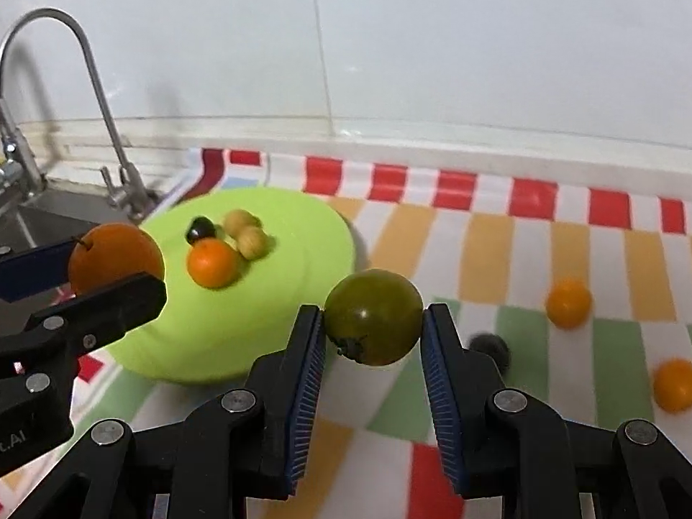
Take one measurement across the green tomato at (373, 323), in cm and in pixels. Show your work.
True size ~ 2.7 cm
Endpoints: (373, 269), (373, 365)
Size in the image = 365 - 269 = 96 px
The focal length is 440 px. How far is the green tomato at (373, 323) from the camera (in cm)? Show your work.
Depth = focal length * true size / size in the image = 440 * 2.7 / 96 = 12.4 cm
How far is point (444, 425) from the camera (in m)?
0.079
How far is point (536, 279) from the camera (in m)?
0.316
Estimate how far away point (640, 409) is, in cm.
21.2
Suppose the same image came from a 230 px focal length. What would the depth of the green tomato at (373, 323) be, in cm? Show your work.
Depth = focal length * true size / size in the image = 230 * 2.7 / 96 = 6.5 cm
